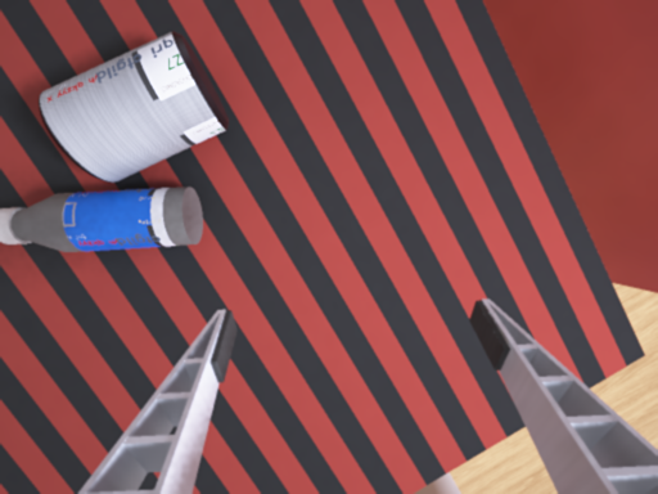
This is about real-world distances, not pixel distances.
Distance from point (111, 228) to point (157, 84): 11.4 centimeters
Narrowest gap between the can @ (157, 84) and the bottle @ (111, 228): 0.7 centimeters
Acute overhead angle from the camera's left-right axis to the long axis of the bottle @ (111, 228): 3 deg
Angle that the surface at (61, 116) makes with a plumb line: 87 deg
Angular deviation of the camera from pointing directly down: 7 deg
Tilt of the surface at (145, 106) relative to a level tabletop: 21 deg
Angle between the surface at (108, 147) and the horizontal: 42 deg
